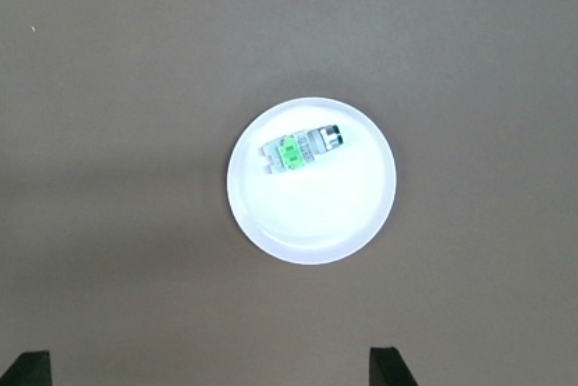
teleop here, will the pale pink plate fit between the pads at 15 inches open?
Yes
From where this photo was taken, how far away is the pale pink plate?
Approximately 24.0 inches.
